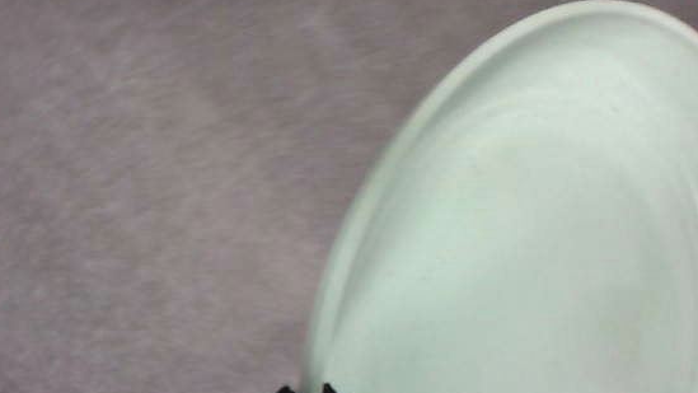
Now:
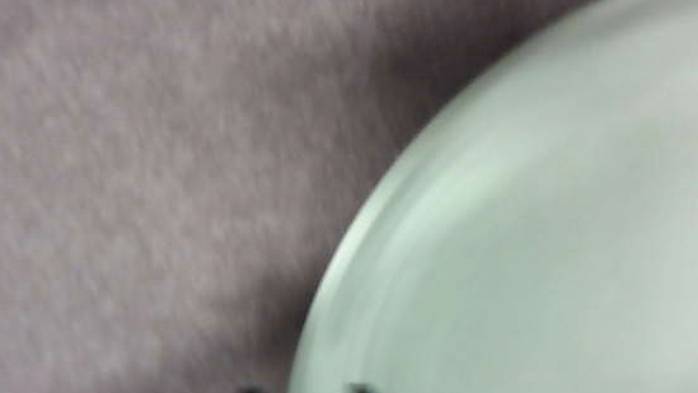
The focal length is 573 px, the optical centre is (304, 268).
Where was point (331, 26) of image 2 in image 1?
[132, 107]
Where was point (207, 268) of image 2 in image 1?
[86, 235]
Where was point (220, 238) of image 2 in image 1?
[90, 218]
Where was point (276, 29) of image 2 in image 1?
[105, 112]
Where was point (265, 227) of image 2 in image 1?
[113, 210]
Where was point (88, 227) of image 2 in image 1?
[20, 219]
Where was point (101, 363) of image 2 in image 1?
[33, 293]
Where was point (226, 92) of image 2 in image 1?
[84, 144]
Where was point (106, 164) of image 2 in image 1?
[26, 186]
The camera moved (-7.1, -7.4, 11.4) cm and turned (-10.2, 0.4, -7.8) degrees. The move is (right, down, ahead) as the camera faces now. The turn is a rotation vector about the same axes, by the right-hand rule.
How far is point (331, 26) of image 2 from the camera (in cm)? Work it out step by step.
Match in image 1: (132, 107)
Lens distortion: small
With the camera's turn undone = (132, 107) rotated by (10.2, -0.4, 7.8) degrees = (147, -35)
Shift in x = 147 - 331 = -184 px
Pixels from centre = 147 - 304 = -157 px
Depth = (focal length * move right - pixels from centre * move ahead) / shift = (573 * (-7.1) - (-157) * 11.4) / (-184) = (-4068.3 - (-1789.8)) / (-184) = -2278.5 / (-184) = 12.4 cm
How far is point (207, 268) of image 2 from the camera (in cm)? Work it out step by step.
Match in image 1: (86, 235)
Lens distortion: small
With the camera's turn undone = (86, 235) rotated by (10.2, -0.4, 7.8) degrees = (88, 100)
Shift in y = 100 - 268 = -168 px
Pixels from centre = 100 - 268 = -168 px
Depth = (focal length * move down - pixels from centre * move ahead) / shift = (573 * (-7.4) - (-168) * 11.4) / (-168) = (-4240.2 - (-1915.2)) / (-168) = -2325 / (-168) = 13.8 cm
